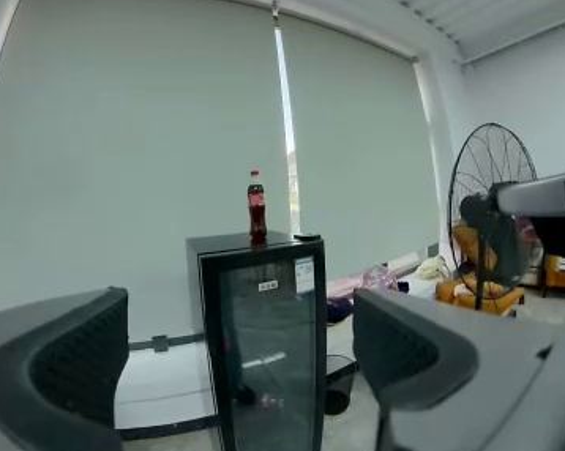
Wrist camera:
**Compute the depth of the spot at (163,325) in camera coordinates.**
109.6 centimetres

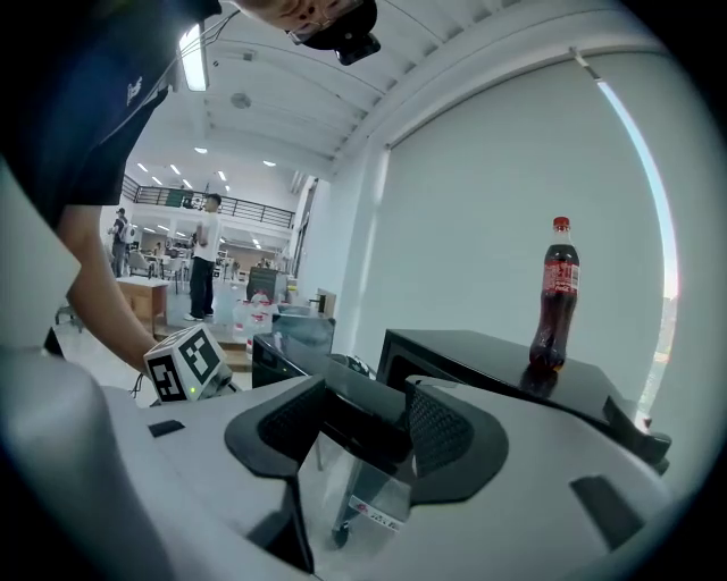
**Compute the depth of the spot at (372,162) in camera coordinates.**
137.0 centimetres

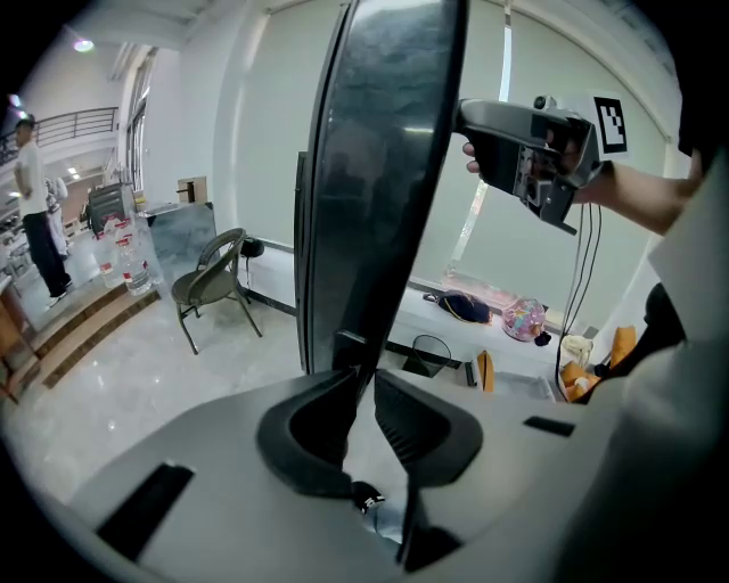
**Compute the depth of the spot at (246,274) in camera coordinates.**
118.6 centimetres

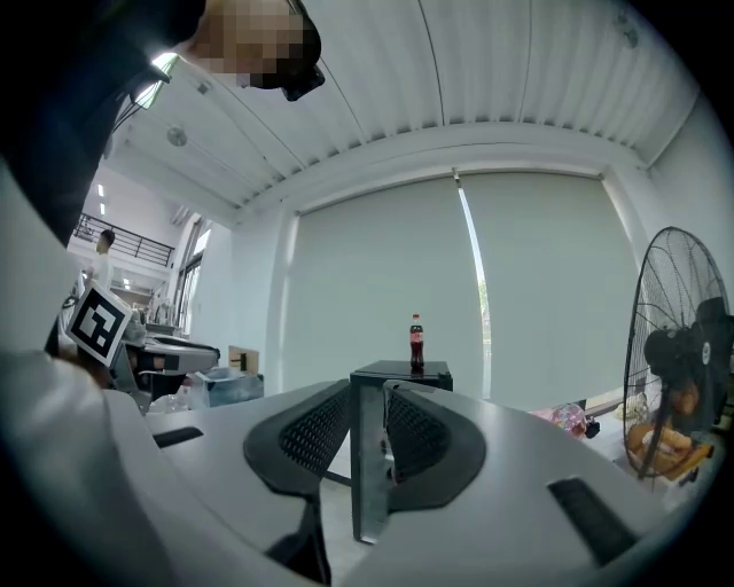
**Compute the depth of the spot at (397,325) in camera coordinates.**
120.4 centimetres

